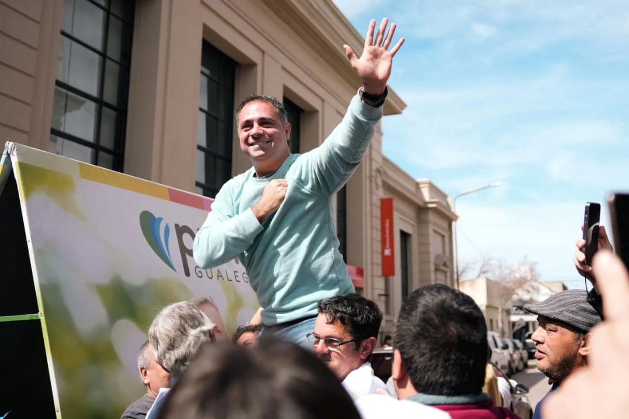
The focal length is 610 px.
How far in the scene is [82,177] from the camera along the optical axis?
4.42m

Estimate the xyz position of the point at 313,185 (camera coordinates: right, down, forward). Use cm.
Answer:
(0, -10, 257)

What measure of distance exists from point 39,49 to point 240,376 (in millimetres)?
7803

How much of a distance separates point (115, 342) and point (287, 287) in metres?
2.27

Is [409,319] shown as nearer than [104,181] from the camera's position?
Yes

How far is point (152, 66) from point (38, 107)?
8.52 ft

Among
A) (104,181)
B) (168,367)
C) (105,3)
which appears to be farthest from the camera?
(105,3)

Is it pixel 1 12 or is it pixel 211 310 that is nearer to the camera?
pixel 211 310

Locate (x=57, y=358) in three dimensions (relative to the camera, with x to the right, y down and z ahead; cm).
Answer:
(-160, 93, 376)

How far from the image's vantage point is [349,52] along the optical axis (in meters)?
2.52

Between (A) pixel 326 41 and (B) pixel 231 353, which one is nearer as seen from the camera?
(B) pixel 231 353

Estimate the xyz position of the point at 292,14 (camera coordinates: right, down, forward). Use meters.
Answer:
(-0.51, -4.40, 13.66)

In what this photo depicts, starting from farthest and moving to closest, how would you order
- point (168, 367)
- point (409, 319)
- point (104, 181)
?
point (104, 181) → point (168, 367) → point (409, 319)

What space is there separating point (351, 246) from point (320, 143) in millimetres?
3858

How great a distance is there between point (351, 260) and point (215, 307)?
12235 millimetres

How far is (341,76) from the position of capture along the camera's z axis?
16.8 meters

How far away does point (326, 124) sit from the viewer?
1588 centimetres

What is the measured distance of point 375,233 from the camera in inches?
738

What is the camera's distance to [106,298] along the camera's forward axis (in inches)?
171

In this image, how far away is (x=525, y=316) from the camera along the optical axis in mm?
53844

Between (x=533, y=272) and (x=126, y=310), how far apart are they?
57.1m

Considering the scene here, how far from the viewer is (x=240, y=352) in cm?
78

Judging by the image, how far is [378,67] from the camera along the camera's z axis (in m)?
2.37
